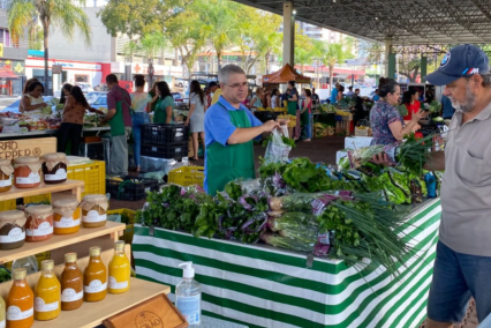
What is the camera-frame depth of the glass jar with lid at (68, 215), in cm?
198.5
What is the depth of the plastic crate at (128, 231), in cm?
410.5
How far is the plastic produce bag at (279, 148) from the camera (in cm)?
339.3
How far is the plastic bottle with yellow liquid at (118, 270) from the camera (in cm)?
200.4
